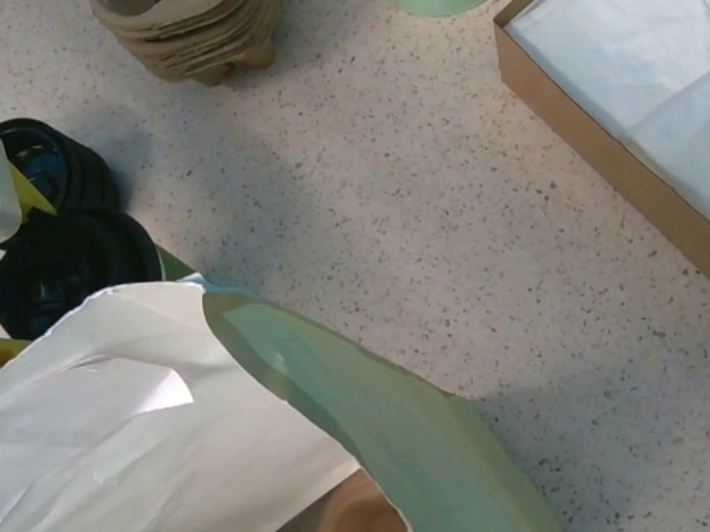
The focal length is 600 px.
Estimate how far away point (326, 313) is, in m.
0.383
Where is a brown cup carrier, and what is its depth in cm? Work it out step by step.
Pixel: (192, 23)
Edges: (107, 27), (272, 27)
Size in pixels = 272 - 107 = 165 px
Physical size ≈ 9.9 cm
Depth = focal length · physical size / size in pixels = 600 · 9.9 / 165 = 36.0 cm
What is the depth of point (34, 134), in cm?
39.1
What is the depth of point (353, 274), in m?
0.384
